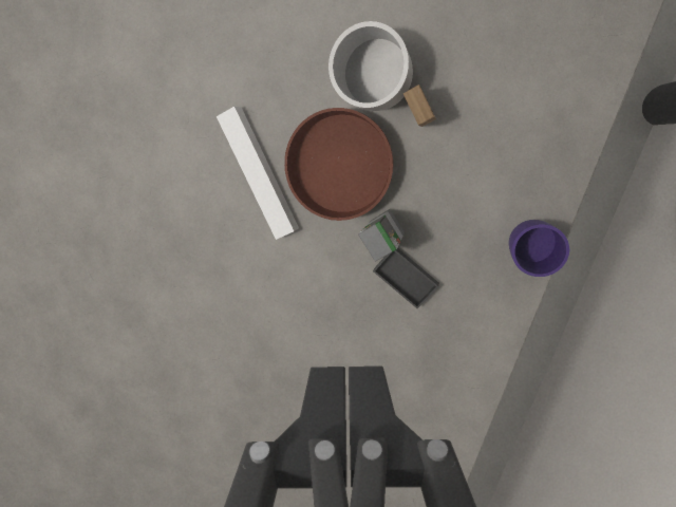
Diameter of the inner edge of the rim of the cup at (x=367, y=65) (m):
0.07 m
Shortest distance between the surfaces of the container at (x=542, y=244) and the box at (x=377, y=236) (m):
0.11 m
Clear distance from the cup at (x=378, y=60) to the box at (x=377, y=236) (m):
0.10 m
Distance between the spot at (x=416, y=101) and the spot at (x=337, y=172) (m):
0.12 m
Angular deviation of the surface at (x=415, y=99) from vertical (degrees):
90 degrees
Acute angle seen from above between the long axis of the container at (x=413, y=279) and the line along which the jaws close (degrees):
40 degrees
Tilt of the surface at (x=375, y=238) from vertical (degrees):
90 degrees
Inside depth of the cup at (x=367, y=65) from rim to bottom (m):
0.05 m
